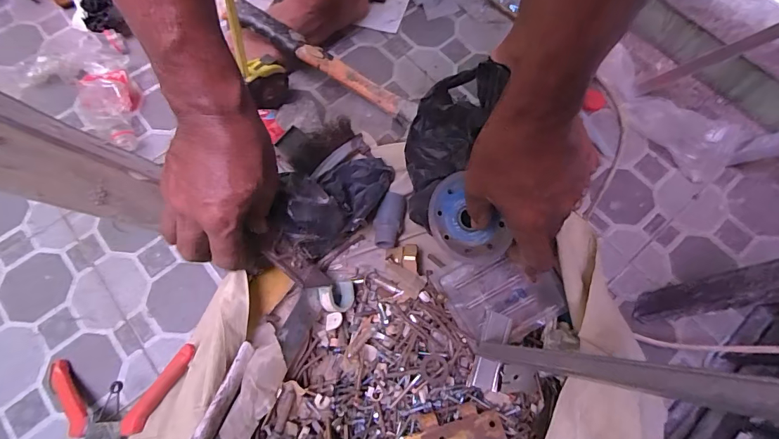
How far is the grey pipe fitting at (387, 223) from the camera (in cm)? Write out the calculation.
Edges: (394, 192), (383, 248)
Physical span ≈ 6.9 cm
Span in the image = sqrt((394 - 383)^2 + (248 - 192)^2) = 57 px
Focal length ≈ 410 px
Depth = focal length * physical span / span in the image = 410 * 6.9 / 57 = 49.6 cm
